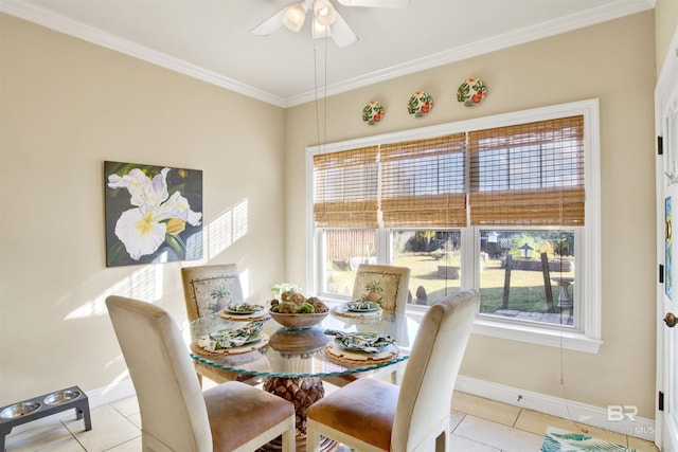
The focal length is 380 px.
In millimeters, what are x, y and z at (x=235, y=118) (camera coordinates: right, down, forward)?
(-1034, -1081, 3764)

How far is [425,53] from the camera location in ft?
10.2

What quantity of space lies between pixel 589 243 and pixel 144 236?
3.29 m

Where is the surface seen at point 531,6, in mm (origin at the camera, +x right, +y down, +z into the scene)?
(1260, -1437, 2465)

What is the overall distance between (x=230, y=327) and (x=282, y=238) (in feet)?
7.02

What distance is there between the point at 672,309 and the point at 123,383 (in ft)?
11.9

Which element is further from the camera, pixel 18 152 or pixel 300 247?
pixel 300 247

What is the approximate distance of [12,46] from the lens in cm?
242

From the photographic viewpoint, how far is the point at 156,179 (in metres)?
3.10

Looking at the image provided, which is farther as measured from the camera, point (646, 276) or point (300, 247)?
point (300, 247)

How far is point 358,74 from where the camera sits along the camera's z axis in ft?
11.6

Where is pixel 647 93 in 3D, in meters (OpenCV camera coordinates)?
(1.92, -0.82, 2.34)

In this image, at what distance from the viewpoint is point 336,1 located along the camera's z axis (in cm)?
239

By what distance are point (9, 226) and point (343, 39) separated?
2460 millimetres

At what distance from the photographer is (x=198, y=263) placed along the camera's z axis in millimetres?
3418

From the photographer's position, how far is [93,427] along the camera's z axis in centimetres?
252

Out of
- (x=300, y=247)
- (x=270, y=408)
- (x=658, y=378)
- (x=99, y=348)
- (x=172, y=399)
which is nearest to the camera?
(x=172, y=399)

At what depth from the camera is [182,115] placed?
3.32m

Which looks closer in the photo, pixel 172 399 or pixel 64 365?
pixel 172 399

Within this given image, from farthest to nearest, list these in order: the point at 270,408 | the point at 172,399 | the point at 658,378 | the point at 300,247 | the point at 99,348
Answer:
1. the point at 300,247
2. the point at 99,348
3. the point at 658,378
4. the point at 270,408
5. the point at 172,399

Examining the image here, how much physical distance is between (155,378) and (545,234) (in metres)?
2.63

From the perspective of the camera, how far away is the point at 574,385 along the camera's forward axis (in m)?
2.58

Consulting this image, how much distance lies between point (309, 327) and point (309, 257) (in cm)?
200
